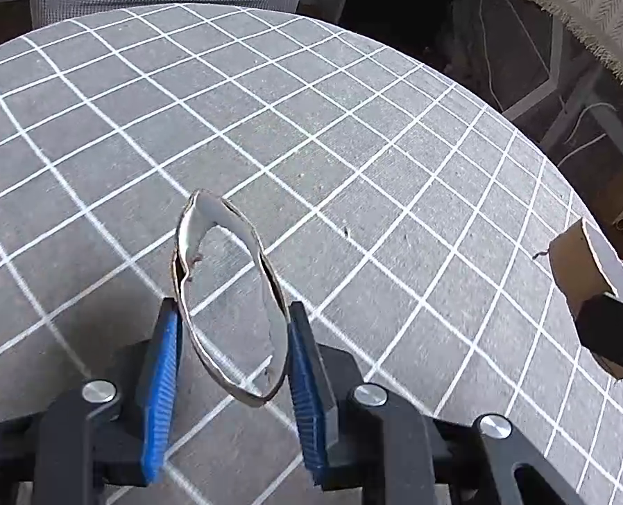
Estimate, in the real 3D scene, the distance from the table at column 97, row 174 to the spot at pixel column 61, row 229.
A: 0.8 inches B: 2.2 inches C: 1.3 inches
C
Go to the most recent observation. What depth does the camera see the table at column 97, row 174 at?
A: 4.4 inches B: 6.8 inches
B
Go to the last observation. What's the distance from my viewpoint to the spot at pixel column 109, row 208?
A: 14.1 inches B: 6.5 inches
B
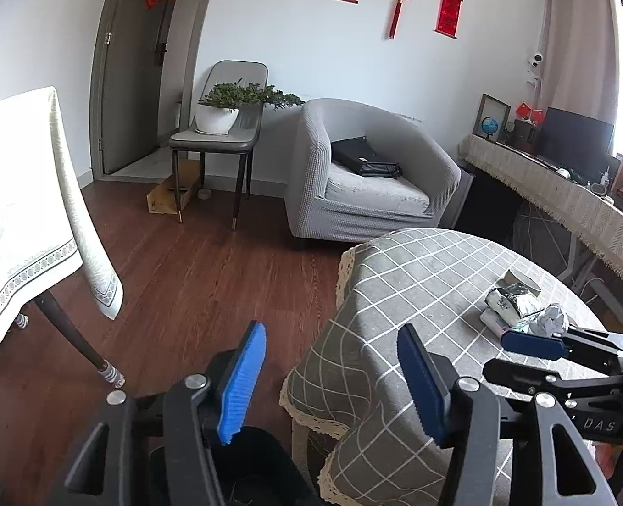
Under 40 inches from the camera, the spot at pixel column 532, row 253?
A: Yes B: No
B
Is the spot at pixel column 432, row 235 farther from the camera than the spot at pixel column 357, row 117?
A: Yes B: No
B
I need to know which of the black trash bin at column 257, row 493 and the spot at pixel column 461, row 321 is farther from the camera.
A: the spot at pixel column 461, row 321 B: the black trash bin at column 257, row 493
B
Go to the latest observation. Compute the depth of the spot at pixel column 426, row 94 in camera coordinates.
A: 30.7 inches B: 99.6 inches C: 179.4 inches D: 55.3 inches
D
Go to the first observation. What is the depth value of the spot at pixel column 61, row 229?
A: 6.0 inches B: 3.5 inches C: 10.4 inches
A
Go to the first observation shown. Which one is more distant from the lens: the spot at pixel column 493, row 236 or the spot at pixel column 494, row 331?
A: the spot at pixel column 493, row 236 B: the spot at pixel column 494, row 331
A
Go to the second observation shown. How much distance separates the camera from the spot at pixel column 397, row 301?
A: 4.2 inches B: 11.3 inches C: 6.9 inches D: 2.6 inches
B
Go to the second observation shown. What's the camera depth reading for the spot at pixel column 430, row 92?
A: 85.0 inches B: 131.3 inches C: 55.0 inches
C
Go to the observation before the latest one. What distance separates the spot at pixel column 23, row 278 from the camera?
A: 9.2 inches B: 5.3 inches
B
